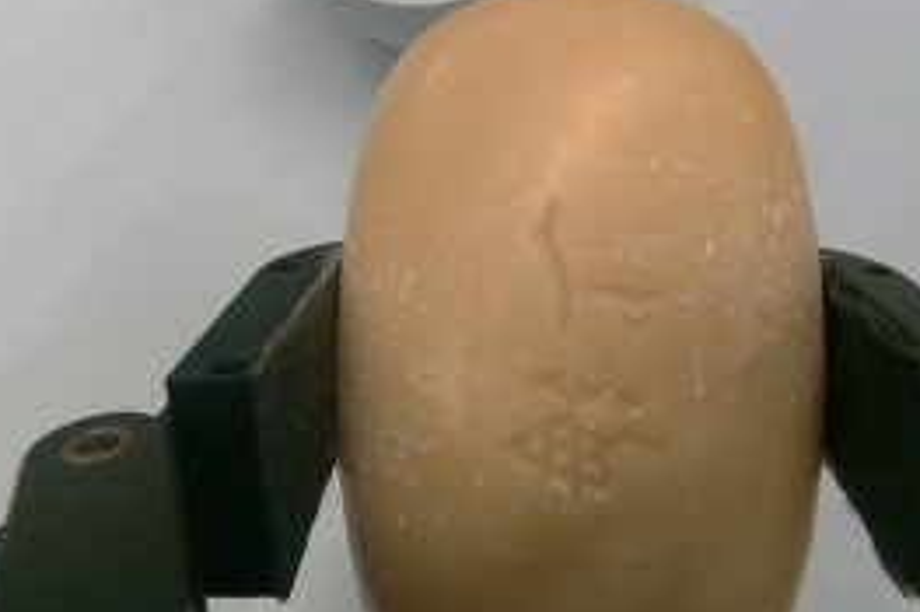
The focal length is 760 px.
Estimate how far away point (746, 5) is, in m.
0.22
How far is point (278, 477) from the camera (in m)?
0.08
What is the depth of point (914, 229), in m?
0.21
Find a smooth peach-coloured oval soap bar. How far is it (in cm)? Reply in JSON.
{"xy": [582, 319], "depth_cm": 7.8}
